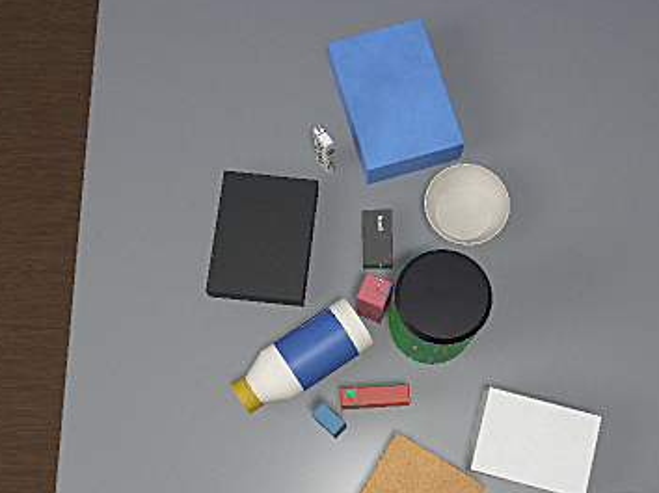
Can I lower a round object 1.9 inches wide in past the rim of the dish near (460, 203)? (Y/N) Y.
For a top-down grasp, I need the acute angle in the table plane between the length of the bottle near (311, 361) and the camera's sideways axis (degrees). 34°.
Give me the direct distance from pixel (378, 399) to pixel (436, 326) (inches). 4.0 inches.
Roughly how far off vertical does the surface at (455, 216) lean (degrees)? 90°.
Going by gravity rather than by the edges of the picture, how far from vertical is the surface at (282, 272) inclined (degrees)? 90°.
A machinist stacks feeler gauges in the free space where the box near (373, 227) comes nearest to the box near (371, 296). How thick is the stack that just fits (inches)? 0.8 inches.
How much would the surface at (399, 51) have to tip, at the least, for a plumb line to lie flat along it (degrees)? 90°.
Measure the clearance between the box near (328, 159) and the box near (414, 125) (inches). 1.0 inches.
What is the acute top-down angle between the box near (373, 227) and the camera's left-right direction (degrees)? 90°.
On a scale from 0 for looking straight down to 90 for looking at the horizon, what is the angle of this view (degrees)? 17°.
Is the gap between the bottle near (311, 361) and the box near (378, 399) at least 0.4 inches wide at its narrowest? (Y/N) Y.
